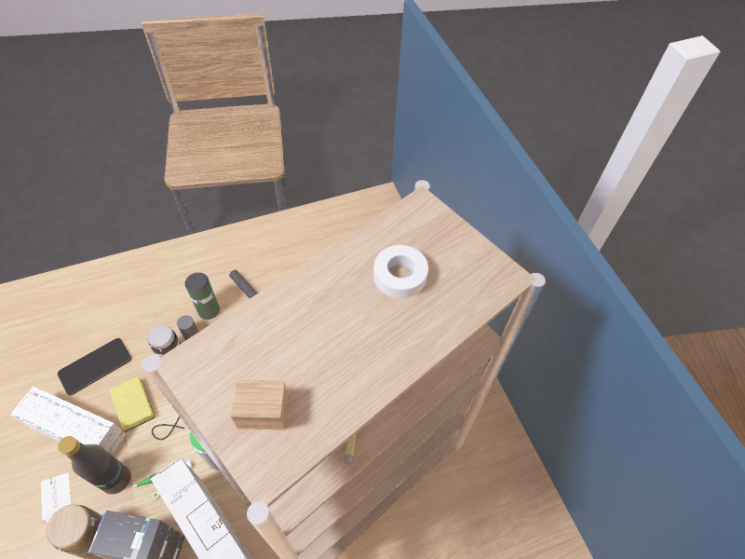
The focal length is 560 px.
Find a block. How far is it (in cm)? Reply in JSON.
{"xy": [260, 404], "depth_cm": 52.6}
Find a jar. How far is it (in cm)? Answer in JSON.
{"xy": [162, 339], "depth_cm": 121.1}
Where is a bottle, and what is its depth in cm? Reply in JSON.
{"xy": [95, 465], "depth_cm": 101.0}
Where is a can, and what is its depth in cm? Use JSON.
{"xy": [202, 295], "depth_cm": 126.5}
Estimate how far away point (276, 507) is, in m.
0.659
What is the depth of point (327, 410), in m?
0.561
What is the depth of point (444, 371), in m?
0.762
